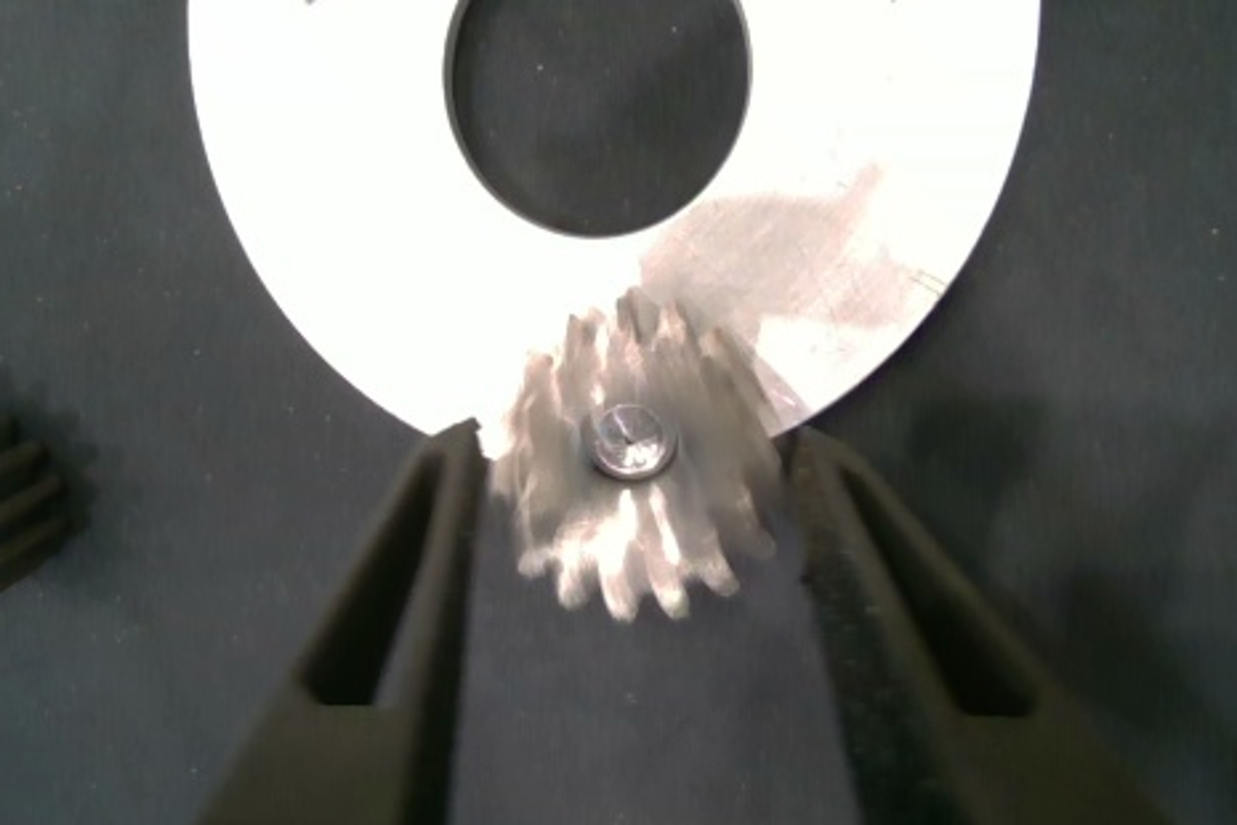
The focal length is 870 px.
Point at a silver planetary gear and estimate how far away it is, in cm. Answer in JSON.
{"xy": [637, 475], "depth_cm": 12.2}
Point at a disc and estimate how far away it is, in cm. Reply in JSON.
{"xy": [810, 256], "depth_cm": 14.9}
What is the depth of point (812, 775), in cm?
19.2
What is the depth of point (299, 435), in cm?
17.4
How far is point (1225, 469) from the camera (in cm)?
16.1
